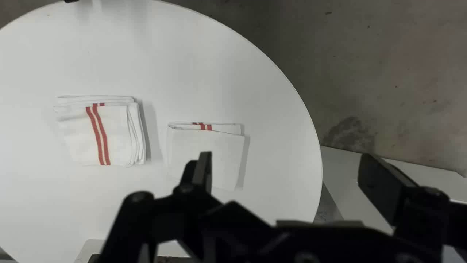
| the white cloth at pixel (99, 119) - width | 0.176 m |
| the white cloth at pixel (99, 119) depth from viewpoint | 0.573 m |
